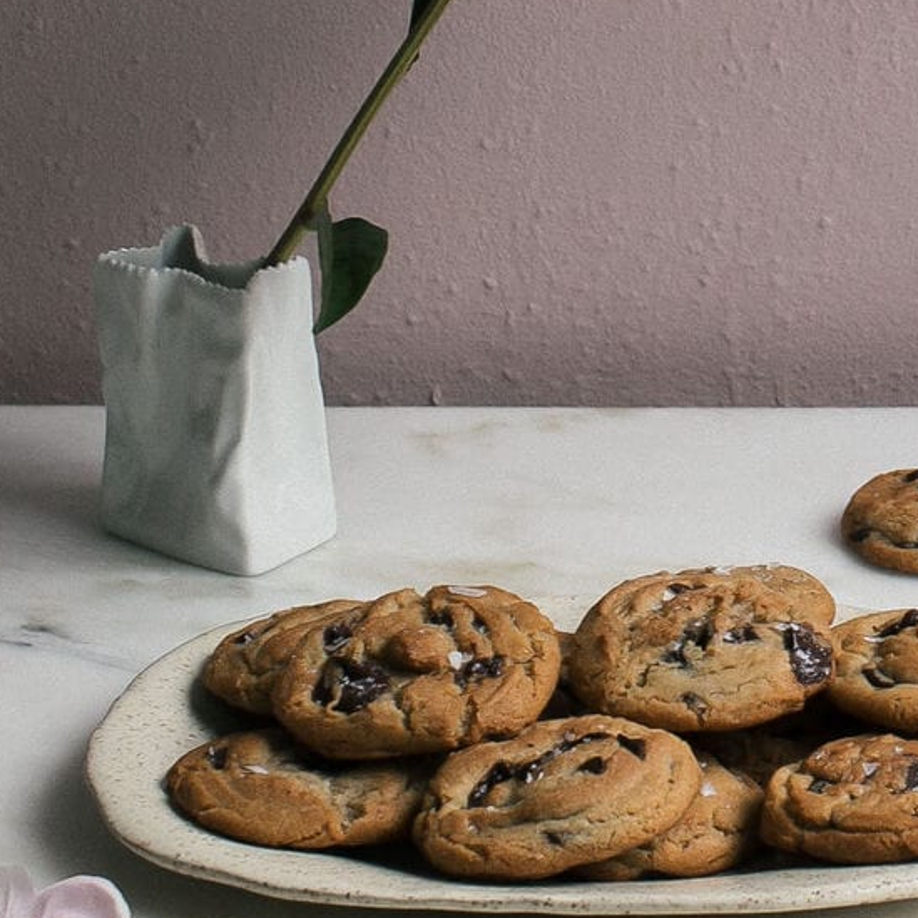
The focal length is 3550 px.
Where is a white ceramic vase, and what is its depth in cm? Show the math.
Location: (211, 408)
Endpoints: (176, 229), (246, 572)
Size in the image = sqrt((246 - 176)^2 + (572 - 229)^2) = 350 px
Physical size: about 12.2 cm
Distance = focal length * physical size / size in the image = 3550 * 12.2 / 350 = 123.7 cm
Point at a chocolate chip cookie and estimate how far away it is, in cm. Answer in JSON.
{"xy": [905, 801], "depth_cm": 99.6}
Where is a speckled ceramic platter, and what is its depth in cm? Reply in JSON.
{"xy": [417, 892], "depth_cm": 97.2}
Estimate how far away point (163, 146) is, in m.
1.427
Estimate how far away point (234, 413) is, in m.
1.228
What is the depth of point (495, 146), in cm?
142.4
